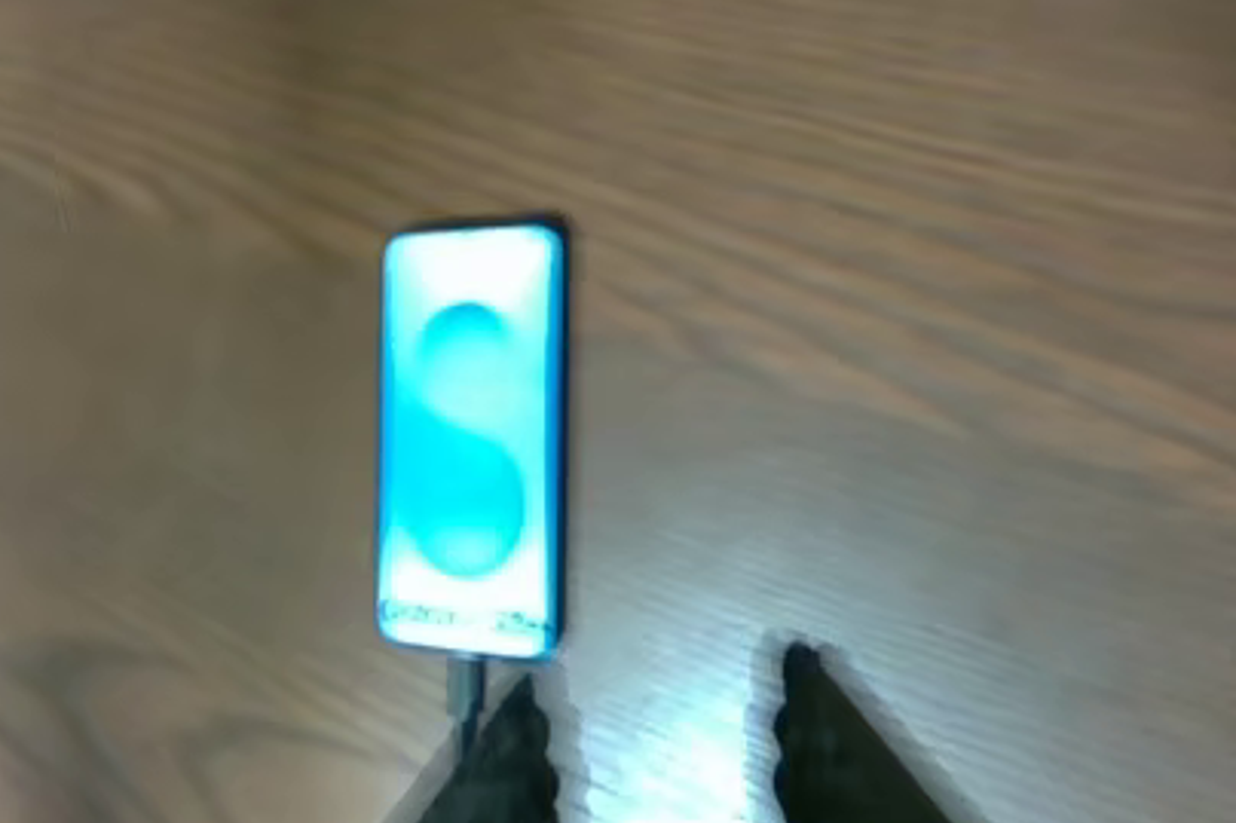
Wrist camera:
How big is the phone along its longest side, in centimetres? 15.9
